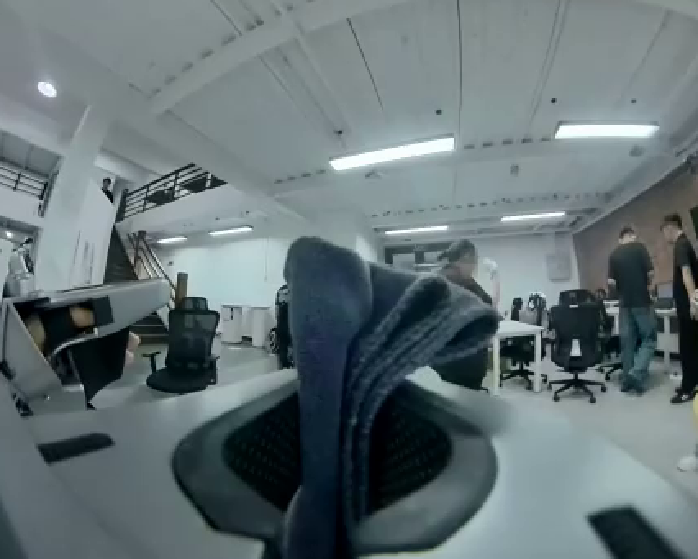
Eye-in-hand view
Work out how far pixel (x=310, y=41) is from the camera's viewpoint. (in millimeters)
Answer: It's 1240 mm away.
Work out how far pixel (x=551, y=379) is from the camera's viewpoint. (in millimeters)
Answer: It's 2552 mm away.
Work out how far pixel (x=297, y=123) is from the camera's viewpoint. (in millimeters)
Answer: It's 2122 mm away.
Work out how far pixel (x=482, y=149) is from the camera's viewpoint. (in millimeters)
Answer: It's 2388 mm away.
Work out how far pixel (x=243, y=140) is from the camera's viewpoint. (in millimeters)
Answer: It's 2324 mm away.
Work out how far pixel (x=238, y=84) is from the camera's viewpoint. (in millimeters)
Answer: It's 1563 mm away.
